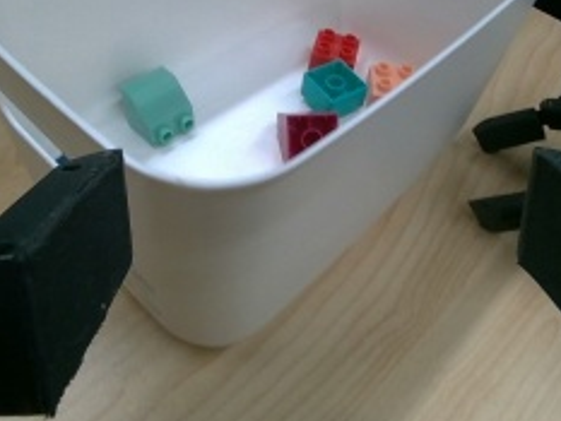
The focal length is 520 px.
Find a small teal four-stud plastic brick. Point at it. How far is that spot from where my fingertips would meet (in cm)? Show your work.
Where the fingertips would meet: at (319, 184), depth ≈ 11.4 cm
Small teal four-stud plastic brick: at (155, 102), depth ≈ 30.8 cm
Forward = object depth - fingertip depth = 30.8 - 11.4 = 19.4 cm
Right of the fingertips ≈ -8.0 cm
Down from the fingertips ≈ -3.6 cm
Straight-line distance = √(forward² + right² + down²) = √(19.4² + (-8.0)² + (-3.6)²) = 21.3 cm
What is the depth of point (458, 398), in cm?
25.0
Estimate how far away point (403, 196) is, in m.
0.324
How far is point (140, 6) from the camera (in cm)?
30.5
